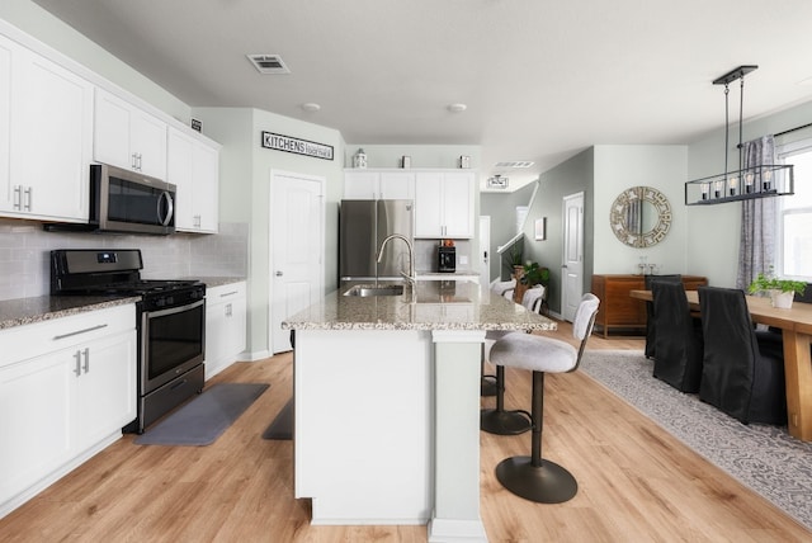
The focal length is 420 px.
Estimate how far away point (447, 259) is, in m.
5.46
